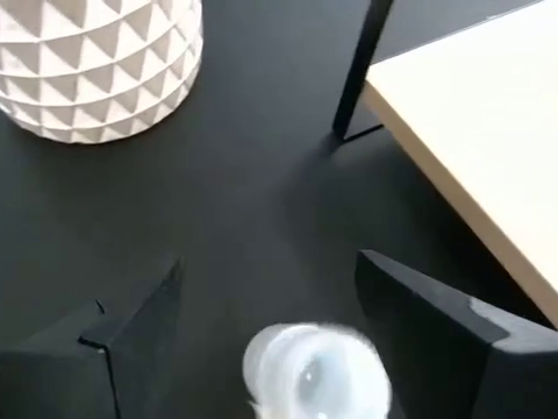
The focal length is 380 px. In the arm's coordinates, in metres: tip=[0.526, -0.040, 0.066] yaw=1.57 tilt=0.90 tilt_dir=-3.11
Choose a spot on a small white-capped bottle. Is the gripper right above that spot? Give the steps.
Small white-capped bottle: at (315, 373)
Spot straight below the gripper: (271, 330)
Gap right in the image ~ 0.016 m
Gap up in the image ~ -0.018 m
Image right, in the arm's axes = (cos(yaw), sin(yaw)) = (cos(1.57), sin(1.57)) = (0.001, 1.000)
Image up, in the arm's axes = (-sin(yaw), cos(yaw)) = (-1.000, 0.001)
Move = gap right * image right + gap up * image up = 0.016 * (0.001, 1.000) + (-0.018) * (-1.000, 0.001) = (0.018, 0.016) m
Goal = tip + move = (0.526, -0.040) + (0.018, 0.016) = (0.544, -0.024) m
Distance to move = sqrt(0.018**2 + 0.016**2) = 0.024 m
Lined up (within 0.02 m)? 0.024 >= 0.02, so no
